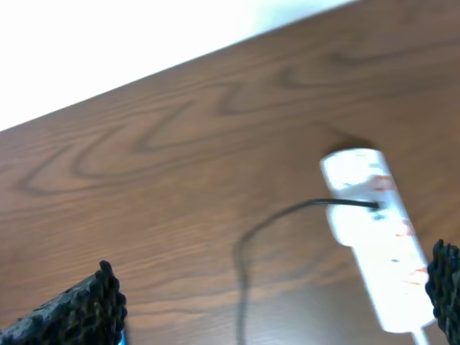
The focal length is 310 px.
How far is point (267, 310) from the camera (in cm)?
38.1
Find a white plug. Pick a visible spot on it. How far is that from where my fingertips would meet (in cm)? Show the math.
Where the fingertips would meet: pixel (262, 285), depth ~ 9.5 cm
White plug: pixel (376, 231), depth ~ 32.3 cm
Ahead = object depth - fingertip depth = 32.3 - 9.5 = 22.8 cm
Right of the fingertips ~ 11.7 cm
Down from the fingertips ~ 2.8 cm
Straight-line distance = sqrt(ahead**2 + right**2 + down**2) = sqrt(22.8**2 + 11.7**2 + 2.8**2) = 25.8 cm
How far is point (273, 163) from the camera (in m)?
0.414
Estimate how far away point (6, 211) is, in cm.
47.3
